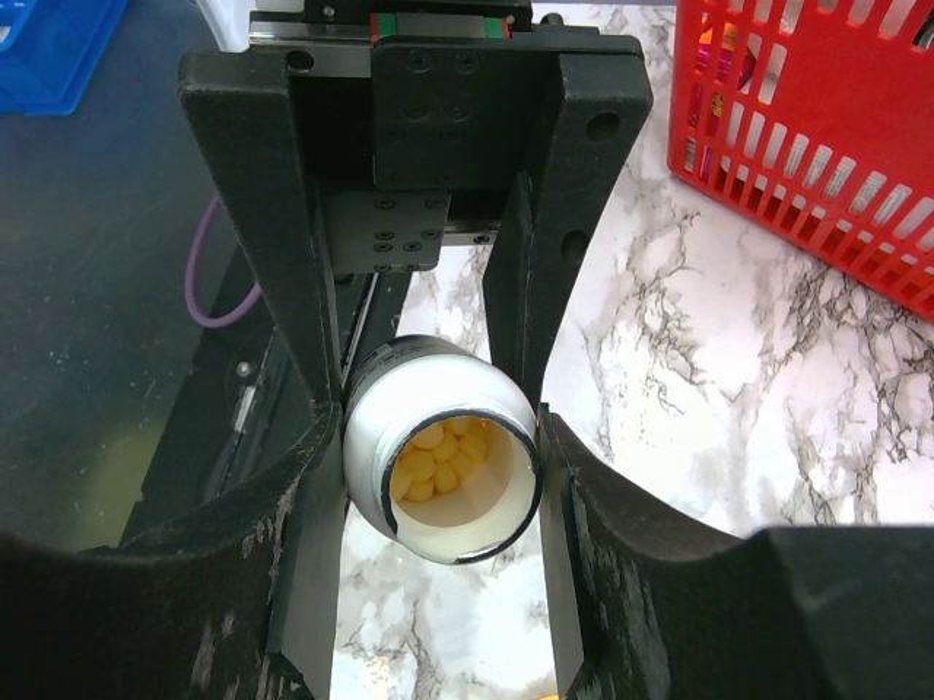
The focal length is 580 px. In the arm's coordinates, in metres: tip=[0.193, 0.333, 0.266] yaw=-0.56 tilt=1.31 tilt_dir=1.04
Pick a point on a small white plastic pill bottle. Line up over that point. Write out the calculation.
Small white plastic pill bottle: pixel (419, 382)
Going straight down, the gripper lands at: (447, 428)
Error right in the picture ≈ -0.005 m
Error up in the picture ≈ 0.005 m
Picture right, in the arm's axes = (cos(yaw), sin(yaw)) = (cos(-0.56), sin(-0.56)) = (0.847, -0.531)
Picture up, in the arm's axes = (-sin(yaw), cos(yaw)) = (0.531, 0.847)
Move = error right × picture right + error up × picture up = -0.005 × (0.847, -0.531) + 0.005 × (0.531, 0.847) = (-0.002, 0.007) m
New position = tip + move = (0.193, 0.333) + (-0.002, 0.007) = (0.191, 0.340) m
Length of the move = √((-0.002)² + 0.007²) = 0.007 m
Lined up to begin with (within 0.02 m)? 0.007 < 0.02, so yes
